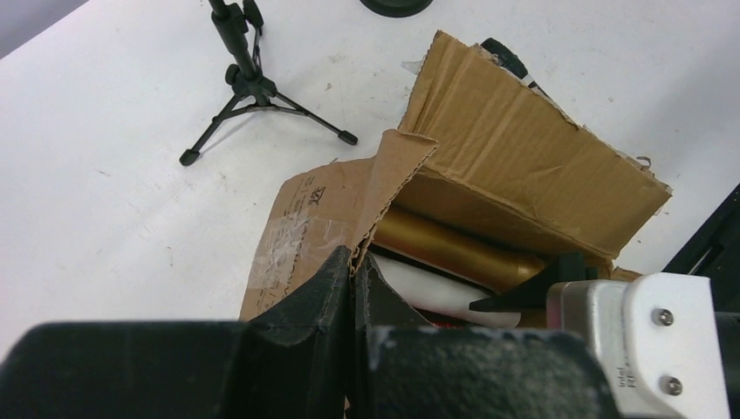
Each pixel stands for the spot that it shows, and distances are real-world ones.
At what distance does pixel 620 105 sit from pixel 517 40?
15.0cm

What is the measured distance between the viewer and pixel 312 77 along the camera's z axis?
45.1cm

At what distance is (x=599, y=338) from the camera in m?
0.12

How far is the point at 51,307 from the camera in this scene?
0.39 meters

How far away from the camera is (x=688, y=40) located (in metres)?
0.48

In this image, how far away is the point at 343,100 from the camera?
447 mm

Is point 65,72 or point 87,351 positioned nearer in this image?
point 87,351

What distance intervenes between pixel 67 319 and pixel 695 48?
2.652 feet

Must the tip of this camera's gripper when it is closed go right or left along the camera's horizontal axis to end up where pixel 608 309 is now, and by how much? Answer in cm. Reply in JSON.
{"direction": "right", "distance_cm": 8.1}

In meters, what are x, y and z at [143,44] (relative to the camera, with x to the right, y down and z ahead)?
(-0.269, -0.204, 0.448)

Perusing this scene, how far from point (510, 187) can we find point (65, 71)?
1.676ft

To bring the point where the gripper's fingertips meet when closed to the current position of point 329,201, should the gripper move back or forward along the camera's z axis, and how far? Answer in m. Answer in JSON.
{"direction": "forward", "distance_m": 0.051}

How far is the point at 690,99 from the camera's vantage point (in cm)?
46.7

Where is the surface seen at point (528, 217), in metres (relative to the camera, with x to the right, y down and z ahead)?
(0.103, 0.002, 0.241)

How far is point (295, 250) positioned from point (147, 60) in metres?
0.39

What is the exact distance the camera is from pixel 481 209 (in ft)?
0.80

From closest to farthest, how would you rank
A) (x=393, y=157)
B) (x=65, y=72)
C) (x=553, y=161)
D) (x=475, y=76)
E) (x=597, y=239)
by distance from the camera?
(x=393, y=157), (x=475, y=76), (x=553, y=161), (x=597, y=239), (x=65, y=72)

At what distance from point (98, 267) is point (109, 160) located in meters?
0.12

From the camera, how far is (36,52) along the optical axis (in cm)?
44.0

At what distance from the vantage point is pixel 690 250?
432 millimetres

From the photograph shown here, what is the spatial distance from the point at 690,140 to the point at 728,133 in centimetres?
5.0

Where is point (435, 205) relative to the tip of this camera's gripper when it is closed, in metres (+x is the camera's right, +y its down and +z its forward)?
(0.051, -0.023, 0.107)

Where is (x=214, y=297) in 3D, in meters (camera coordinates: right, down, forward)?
(-0.163, 0.088, 0.400)

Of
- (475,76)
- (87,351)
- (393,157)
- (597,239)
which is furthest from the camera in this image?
(597,239)

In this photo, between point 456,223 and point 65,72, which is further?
point 65,72

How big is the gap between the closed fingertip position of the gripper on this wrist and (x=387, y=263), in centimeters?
13.8

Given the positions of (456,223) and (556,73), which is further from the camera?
(556,73)
